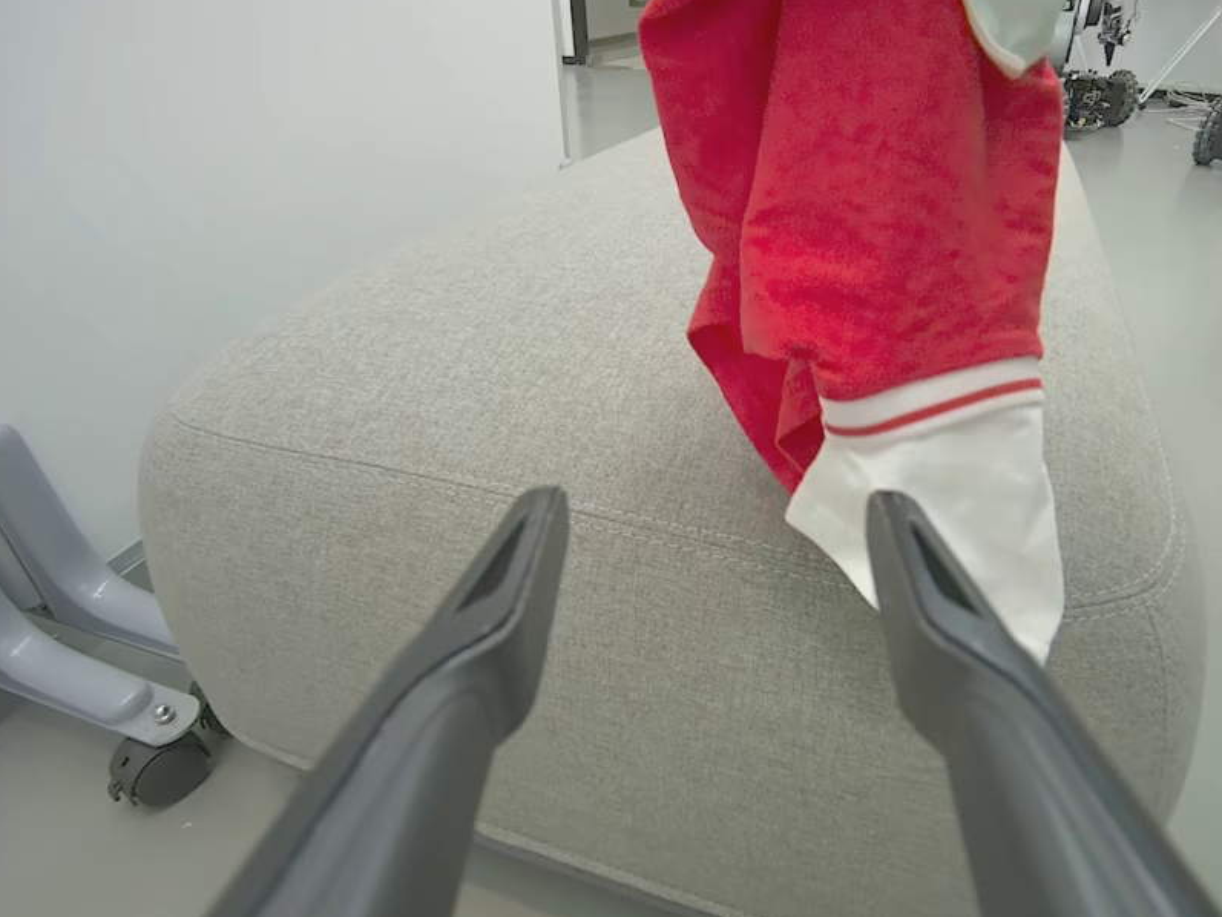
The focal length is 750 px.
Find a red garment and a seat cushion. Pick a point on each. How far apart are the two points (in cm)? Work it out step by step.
Red garment: pixel (860, 146), depth ~ 20.4 cm
Seat cushion: pixel (718, 778), depth ~ 31.5 cm
Difference in the image plane ~ 22.0 cm
Depth difference = 31.5 - 20.4 = 11.1 cm
Distance = sqrt(difference in the image plane**2 + depth difference**2) = sqrt(22.0**2 + 11.1**2) = 24.6 cm
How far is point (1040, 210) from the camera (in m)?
0.22
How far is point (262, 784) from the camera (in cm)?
55.2
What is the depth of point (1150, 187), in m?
1.94
